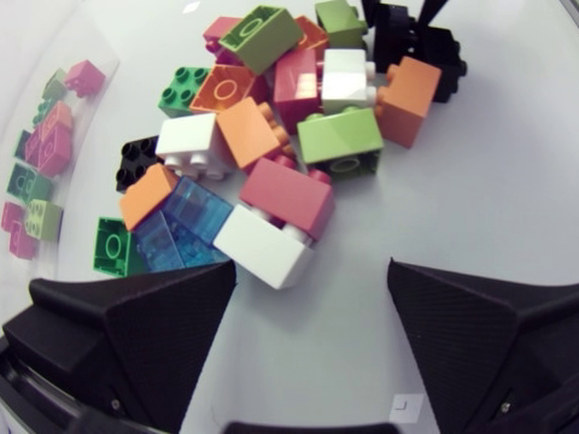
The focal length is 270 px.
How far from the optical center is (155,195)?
0.379ft

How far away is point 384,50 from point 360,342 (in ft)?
0.491

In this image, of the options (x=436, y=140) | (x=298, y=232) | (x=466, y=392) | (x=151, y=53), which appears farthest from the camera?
(x=151, y=53)

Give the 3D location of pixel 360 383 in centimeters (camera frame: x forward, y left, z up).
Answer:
(11.0, -3.2, -8.0)

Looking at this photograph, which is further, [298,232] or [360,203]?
[360,203]

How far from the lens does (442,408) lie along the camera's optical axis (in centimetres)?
5.8

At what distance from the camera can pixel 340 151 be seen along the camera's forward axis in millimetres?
101

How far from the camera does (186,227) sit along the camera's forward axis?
0.360 feet

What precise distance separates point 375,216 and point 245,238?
62 mm

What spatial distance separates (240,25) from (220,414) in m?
0.212

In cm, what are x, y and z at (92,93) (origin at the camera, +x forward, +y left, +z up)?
(17.9, 17.9, 10.4)

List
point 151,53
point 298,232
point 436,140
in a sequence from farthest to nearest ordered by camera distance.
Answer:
point 151,53, point 436,140, point 298,232

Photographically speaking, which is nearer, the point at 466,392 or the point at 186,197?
the point at 466,392

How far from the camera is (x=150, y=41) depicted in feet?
0.644

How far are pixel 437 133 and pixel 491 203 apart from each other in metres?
0.047

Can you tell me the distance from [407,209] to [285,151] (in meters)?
0.063

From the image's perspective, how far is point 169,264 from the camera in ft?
0.355

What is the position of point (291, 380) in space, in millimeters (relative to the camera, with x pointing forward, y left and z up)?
(117, 1, -80)

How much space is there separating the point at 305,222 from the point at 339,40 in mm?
99

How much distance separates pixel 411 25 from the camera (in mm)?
110

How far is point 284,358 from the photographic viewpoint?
12.0 centimetres

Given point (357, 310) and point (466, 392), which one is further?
point (357, 310)

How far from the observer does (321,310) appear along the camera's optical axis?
12.1cm
